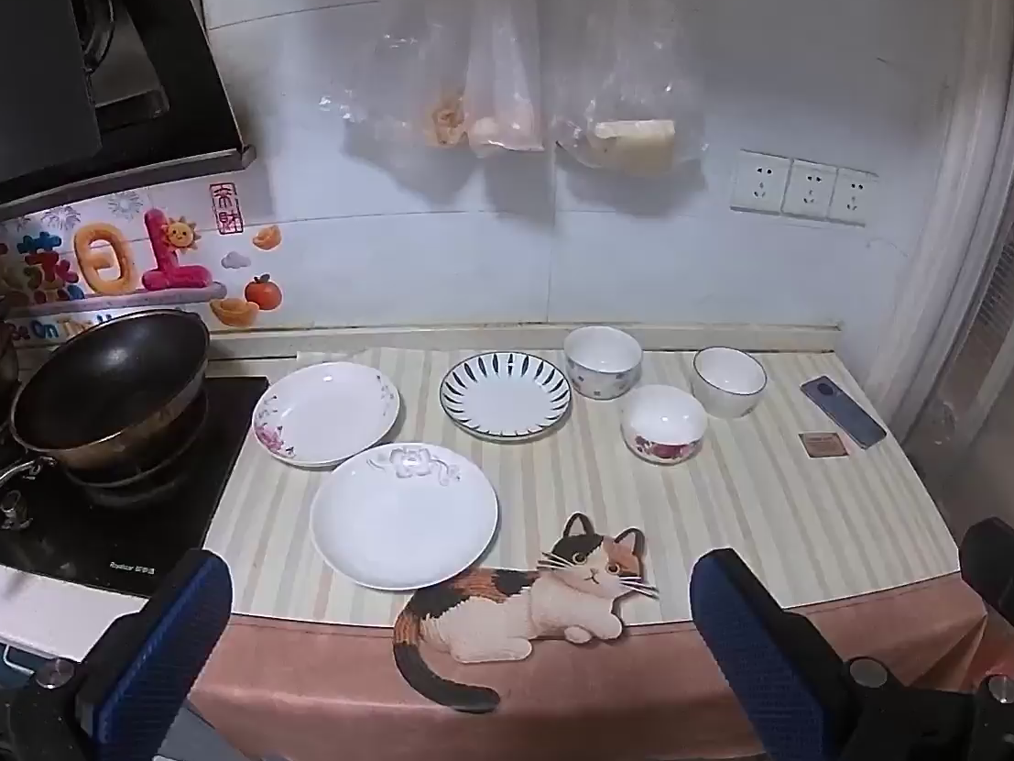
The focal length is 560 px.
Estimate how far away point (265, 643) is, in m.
0.513
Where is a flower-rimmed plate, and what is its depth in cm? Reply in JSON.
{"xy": [329, 413], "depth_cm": 79.5}
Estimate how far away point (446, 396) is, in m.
0.799
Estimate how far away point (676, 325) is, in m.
0.880
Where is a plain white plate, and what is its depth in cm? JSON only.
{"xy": [405, 514], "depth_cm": 65.2}
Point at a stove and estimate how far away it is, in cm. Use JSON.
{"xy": [79, 503], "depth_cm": 64.0}
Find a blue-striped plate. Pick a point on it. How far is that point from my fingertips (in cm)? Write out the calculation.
Where the fingertips would meet: at (458, 531), depth ≈ 13.1 cm
Blue-striped plate: at (506, 395), depth ≈ 81.5 cm
Ahead = object depth - fingertip depth = 81.5 - 13.1 = 68.4 cm
Right of the fingertips ≈ 6.9 cm
Down from the fingertips ≈ -2.0 cm
Distance = √(ahead² + right² + down²) = √(68.4² + 6.9² + (-2.0)²) = 68.8 cm
